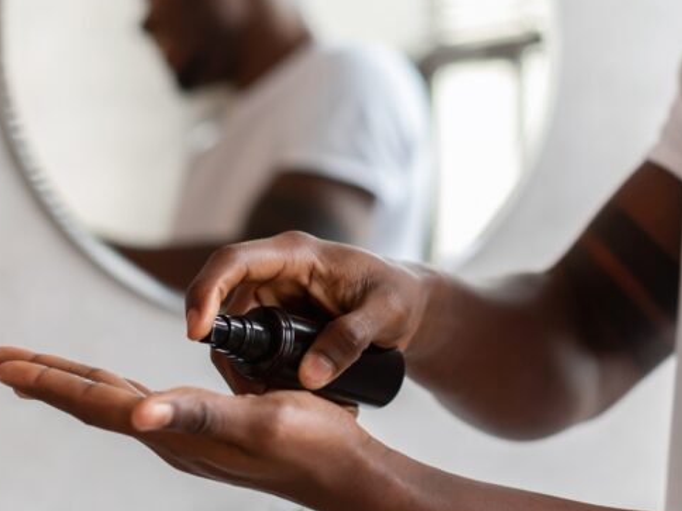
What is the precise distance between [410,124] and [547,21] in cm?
20

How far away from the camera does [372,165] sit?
1.62m

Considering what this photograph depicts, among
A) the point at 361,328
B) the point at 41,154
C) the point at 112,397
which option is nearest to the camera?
the point at 112,397

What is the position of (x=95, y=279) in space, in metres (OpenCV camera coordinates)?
(-0.26, 0.02, 1.57)

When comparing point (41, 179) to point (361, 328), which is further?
point (41, 179)

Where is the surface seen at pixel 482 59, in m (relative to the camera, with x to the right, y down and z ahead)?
(0.16, -0.22, 1.65)

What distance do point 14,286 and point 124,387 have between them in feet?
2.74

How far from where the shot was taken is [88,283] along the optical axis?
1.57 metres

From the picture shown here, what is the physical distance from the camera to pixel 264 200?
5.16 ft

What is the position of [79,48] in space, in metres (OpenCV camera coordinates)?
(-0.27, -0.21, 1.53)

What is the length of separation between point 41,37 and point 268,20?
9.3 inches

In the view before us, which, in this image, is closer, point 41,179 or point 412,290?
point 412,290

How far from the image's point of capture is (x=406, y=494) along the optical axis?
2.48 feet

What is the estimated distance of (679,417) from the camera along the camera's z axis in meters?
1.15

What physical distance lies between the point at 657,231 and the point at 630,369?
0.12 metres

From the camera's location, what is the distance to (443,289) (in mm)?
1054

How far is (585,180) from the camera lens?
170 centimetres

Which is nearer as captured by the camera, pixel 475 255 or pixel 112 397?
pixel 112 397

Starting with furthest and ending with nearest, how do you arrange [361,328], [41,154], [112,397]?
[41,154] > [361,328] > [112,397]

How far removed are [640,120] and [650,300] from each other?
0.56 meters

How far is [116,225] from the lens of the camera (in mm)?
1551

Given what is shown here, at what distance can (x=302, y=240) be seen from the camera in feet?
3.06

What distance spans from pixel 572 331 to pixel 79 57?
2.11 feet
